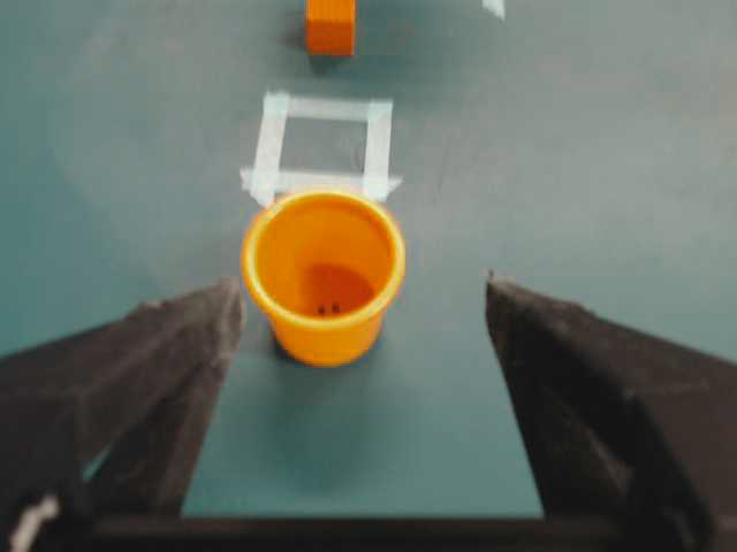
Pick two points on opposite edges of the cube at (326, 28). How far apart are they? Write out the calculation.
Actual size ≈ 2.6 cm
Endpoints: (305, 28), (355, 28)
Size in pixels = 355 - 305 = 50 px
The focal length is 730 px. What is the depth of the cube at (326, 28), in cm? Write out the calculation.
Distance = focal length · actual size / size in pixels = 730 · 2.6 / 50 = 38.0 cm
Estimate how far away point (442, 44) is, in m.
0.41
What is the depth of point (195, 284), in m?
0.32
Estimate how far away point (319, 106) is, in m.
0.38
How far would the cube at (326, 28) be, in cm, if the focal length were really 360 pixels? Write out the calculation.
Distance = focal length · actual size / size in pixels = 360 · 2.6 / 50 = 18.7 cm
